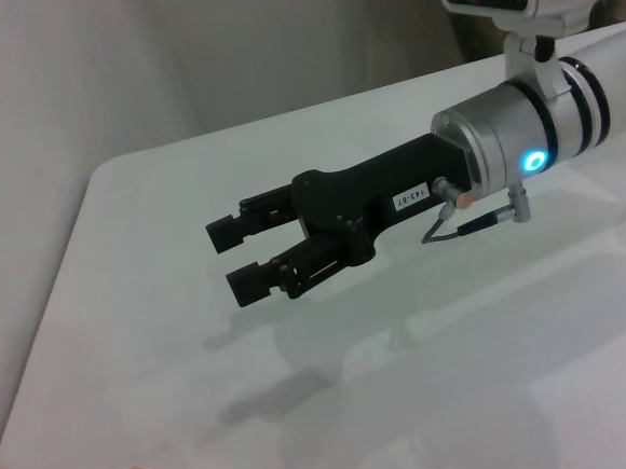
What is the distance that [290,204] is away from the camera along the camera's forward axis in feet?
1.239

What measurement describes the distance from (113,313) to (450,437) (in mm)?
258

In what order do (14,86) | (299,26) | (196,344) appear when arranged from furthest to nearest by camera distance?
(299,26) > (14,86) > (196,344)

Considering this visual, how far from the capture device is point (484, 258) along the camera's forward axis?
0.430m

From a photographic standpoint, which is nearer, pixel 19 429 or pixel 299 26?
pixel 19 429

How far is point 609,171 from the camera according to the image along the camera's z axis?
460 mm

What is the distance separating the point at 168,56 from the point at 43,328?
490 millimetres

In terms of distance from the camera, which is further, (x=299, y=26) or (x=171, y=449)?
(x=299, y=26)

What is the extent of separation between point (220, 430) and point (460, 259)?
0.186 meters

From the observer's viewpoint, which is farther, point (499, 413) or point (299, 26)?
point (299, 26)

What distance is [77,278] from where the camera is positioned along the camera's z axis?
0.520m

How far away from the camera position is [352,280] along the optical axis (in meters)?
0.444

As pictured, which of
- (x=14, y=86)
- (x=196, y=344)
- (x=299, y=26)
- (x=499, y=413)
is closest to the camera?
(x=499, y=413)

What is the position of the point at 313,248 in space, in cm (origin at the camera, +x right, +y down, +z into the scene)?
(0.0, 0.7, 33.2)

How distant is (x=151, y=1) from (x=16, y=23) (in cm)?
27.9

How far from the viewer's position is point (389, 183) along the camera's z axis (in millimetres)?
341

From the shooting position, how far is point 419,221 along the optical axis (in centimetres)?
46.9

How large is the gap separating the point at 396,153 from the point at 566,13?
10.3 cm

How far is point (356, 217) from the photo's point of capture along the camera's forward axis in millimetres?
332

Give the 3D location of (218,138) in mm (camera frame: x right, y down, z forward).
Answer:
(-89, -91, 620)

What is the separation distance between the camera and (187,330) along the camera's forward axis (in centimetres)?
44.8

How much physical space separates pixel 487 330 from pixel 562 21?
17.6 centimetres

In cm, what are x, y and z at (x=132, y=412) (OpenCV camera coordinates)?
(-11.3, 11.1, 40.9)
